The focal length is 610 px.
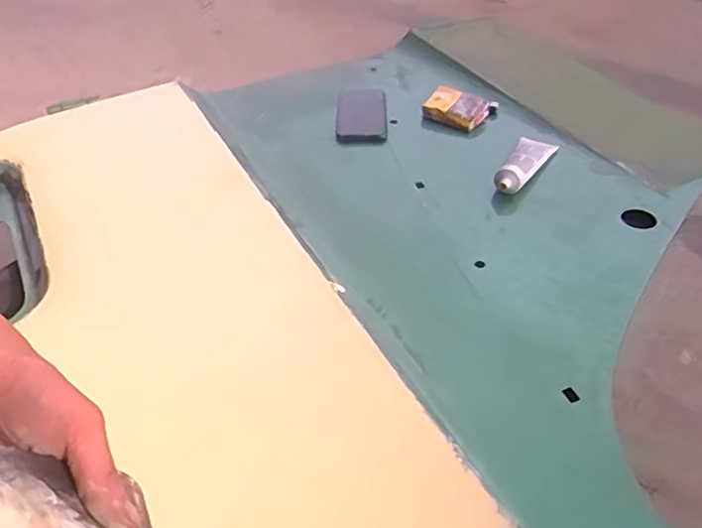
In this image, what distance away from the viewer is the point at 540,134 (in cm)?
89.3

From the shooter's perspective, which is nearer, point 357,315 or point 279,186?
point 357,315

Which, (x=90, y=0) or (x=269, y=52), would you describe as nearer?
(x=269, y=52)

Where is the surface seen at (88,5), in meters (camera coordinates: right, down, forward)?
(-0.837, -0.825, 1.950)

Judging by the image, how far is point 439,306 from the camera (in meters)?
0.687

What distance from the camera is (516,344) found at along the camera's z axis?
2.096 ft

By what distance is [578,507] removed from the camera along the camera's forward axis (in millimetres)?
550

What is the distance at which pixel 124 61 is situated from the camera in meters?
1.671

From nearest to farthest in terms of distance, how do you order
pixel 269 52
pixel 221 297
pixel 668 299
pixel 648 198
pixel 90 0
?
pixel 221 297 < pixel 648 198 < pixel 668 299 < pixel 269 52 < pixel 90 0

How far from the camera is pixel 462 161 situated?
85.0 cm

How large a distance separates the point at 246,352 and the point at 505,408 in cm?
26.3

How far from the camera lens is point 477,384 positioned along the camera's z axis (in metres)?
0.631

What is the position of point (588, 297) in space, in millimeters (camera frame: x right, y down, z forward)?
(253, 35, 650)

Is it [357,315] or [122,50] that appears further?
[122,50]

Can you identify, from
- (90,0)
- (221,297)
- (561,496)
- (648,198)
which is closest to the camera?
(561,496)

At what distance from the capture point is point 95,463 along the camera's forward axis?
316mm

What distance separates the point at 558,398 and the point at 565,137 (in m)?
0.467

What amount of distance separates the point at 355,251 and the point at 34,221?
390 mm

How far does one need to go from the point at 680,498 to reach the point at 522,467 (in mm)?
322

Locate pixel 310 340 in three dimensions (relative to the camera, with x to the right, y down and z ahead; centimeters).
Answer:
(-4.1, 7.8, 61.8)

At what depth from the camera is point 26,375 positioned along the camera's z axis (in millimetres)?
327

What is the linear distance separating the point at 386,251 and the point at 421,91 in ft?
1.171

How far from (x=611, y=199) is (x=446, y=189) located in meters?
0.207
